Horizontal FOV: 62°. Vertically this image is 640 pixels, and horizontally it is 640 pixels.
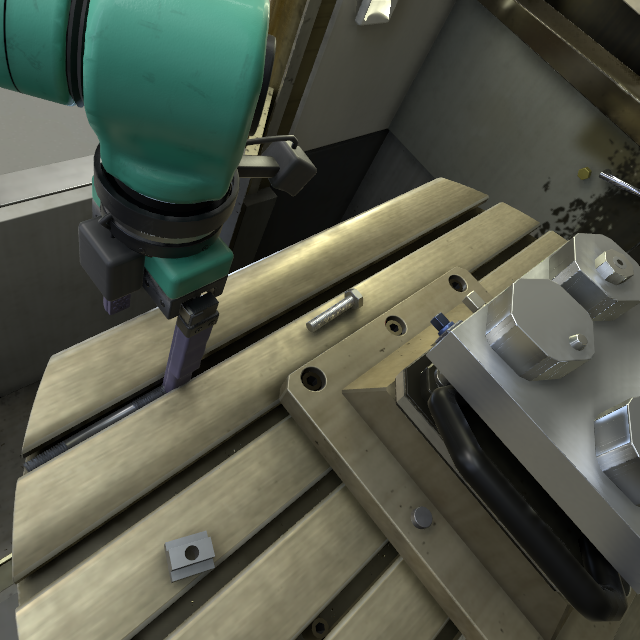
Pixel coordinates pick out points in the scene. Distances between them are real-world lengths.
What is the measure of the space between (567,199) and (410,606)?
652mm

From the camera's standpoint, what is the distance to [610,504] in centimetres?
27.4

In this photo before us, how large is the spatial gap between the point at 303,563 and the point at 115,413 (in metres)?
0.162

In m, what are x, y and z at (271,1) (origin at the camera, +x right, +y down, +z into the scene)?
(-0.061, -0.399, 0.664)

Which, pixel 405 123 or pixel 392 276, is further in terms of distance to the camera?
pixel 405 123

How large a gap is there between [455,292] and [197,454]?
277 millimetres

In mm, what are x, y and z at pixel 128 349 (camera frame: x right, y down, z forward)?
(-138, 21, 382)

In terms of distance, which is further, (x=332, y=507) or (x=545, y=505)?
(x=332, y=507)

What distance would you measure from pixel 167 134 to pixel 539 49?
0.697 m

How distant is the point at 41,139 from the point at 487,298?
1517 mm

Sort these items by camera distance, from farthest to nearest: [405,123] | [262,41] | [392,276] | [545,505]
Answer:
[405,123]
[392,276]
[545,505]
[262,41]

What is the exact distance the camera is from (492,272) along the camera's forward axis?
56.7cm

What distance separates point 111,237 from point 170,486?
18.0 centimetres

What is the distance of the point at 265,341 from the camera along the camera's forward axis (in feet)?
1.391

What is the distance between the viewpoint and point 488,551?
14.01 inches

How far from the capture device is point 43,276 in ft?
2.334

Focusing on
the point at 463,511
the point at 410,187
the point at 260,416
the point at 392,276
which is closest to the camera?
the point at 463,511

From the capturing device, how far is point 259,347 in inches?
16.50

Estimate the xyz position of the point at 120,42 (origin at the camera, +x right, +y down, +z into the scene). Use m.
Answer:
(-0.068, -0.095, 0.181)

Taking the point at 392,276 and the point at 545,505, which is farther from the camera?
the point at 392,276

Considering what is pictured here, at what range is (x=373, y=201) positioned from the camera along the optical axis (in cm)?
109.9

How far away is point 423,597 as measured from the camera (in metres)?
0.359

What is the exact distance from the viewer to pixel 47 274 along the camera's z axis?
71.3 centimetres
